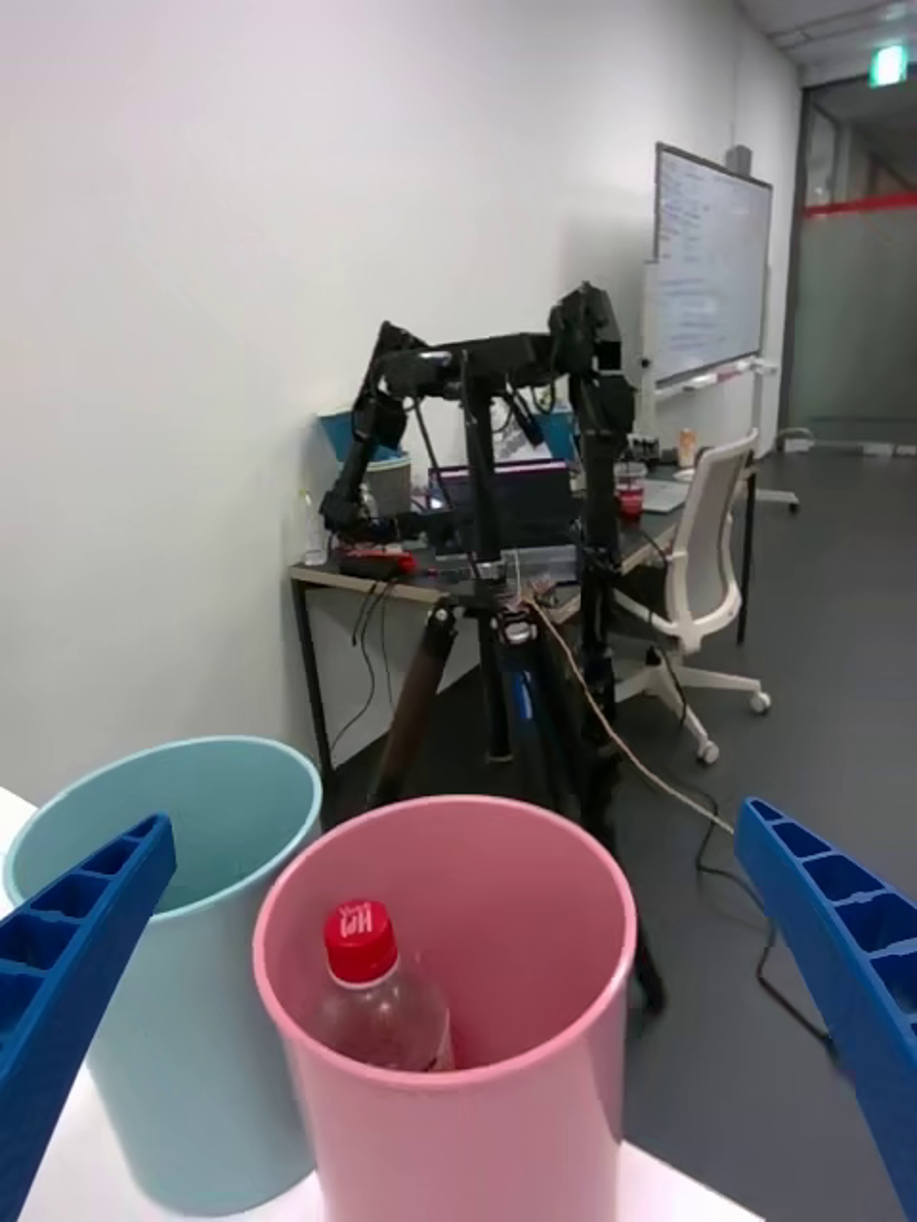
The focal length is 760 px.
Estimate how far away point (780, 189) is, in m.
5.398
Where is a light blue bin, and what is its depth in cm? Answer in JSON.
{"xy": [186, 1062], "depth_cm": 37.6}
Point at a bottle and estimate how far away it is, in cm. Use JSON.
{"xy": [371, 1003], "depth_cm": 32.9}
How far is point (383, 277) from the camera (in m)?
2.125
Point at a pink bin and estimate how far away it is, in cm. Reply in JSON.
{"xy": [533, 944], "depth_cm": 40.1}
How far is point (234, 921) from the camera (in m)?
0.356
